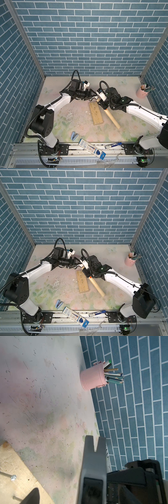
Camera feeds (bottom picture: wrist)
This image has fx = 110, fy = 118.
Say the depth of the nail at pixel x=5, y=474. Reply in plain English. The picture puts the nail at pixel x=5, y=474 at a depth of 17.0 centimeters.
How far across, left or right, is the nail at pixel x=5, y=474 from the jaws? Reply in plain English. Measured left/right from the fingertips, the nail at pixel x=5, y=474 sits 11.8 centimeters left.
